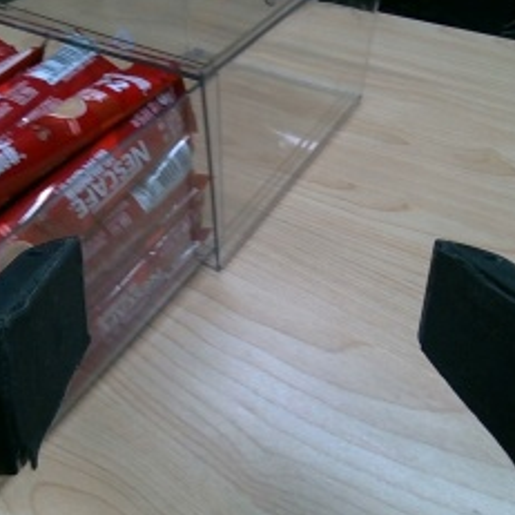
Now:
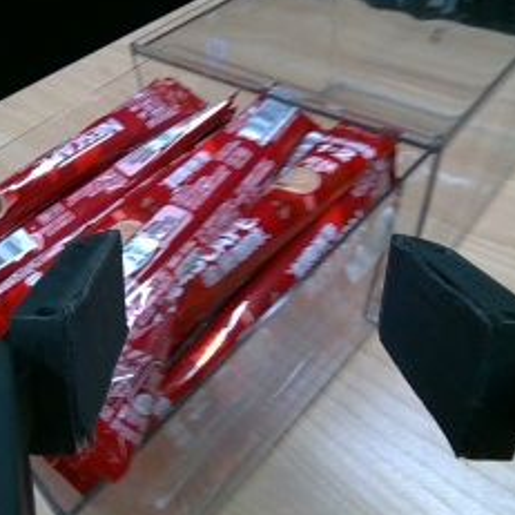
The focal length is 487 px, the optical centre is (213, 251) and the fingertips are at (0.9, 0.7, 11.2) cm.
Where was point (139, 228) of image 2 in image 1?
out of view
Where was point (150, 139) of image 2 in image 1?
out of view
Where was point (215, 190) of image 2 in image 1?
out of view
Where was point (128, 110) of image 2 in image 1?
out of view
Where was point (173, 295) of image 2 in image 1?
out of view
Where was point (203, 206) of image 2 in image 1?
out of view
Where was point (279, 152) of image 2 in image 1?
[70, 91]
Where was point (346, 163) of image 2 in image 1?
[117, 93]
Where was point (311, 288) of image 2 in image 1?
[81, 208]
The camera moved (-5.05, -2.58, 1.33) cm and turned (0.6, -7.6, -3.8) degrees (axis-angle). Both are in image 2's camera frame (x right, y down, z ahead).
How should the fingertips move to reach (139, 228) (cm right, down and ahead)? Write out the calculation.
In image 1: out of view, so can't triangulate
Depth by eye ≈ 15.3 cm
Right of the camera = (x − centre x) × depth ÷ focal length = (139 − 213) × 15.3 ÷ 487 = -2.3 cm
Down from the camera = (y − centre y) × depth ÷ focal length = (228 − 251) × 15.3 ÷ 487 = -0.7 cm
From the fingertips = (right, down, depth) − fingertips = (-2.3, -0.7, 15.3) − (0.9, 0.7, 11.2) = (-3.2, -1.4, 4.1) cm
Would the fingertips close on that exact spot? no
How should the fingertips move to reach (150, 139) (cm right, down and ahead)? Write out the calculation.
In image 1: out of view, so can't triangulate
Depth by eye ≈ 20.5 cm
Right of the camera = (x − centre x) × depth ÷ focal length = (150 − 213) × 20.5 ÷ 487 = -2.7 cm
Down from the camera = (y − centre y) × depth ÷ focal length = (139 − 251) × 20.5 ÷ 487 = -4.7 cm
From the fingertips = (right, down, depth) − fingertips = (-2.7, -4.7, 20.5) − (0.9, 0.7, 11.2) = (-3.6, -5.4, 9.3) cm
Would the fingertips close on that exact spot? no
